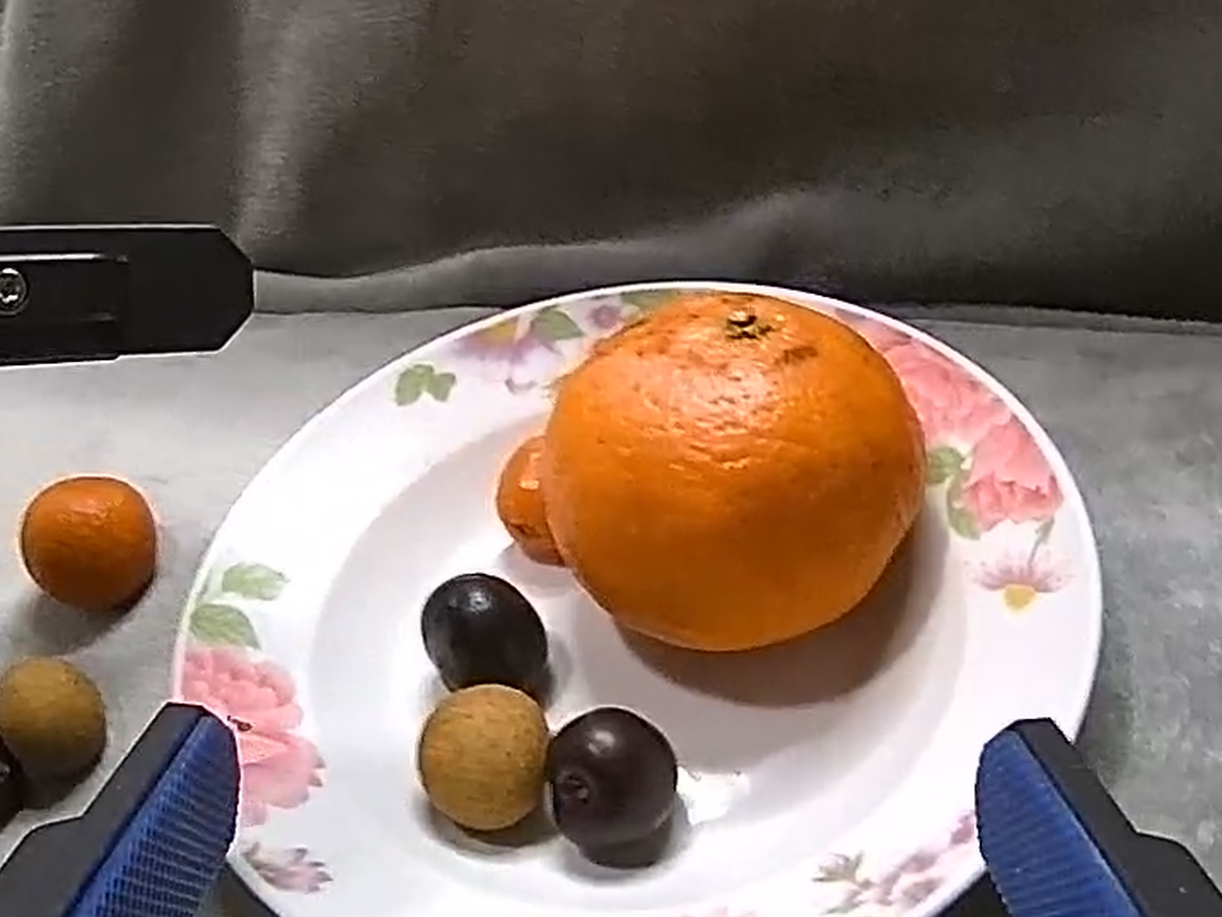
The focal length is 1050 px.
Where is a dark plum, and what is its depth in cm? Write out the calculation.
Pixel: (483, 639)
Opposite edges: (420, 630), (544, 635)
Size in the image = √((544 - 420)² + (635 - 630)²) = 124 px
Physical size ≈ 2.5 cm
Depth = focal length × physical size / size in the image = 1050 × 2.5 / 124 = 21.2 cm
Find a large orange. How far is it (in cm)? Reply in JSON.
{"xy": [739, 446], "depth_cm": 17.5}
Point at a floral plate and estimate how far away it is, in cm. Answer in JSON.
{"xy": [825, 753], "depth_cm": 18.6}
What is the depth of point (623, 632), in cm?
21.8
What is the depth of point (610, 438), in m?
0.186
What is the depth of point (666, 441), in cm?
18.0
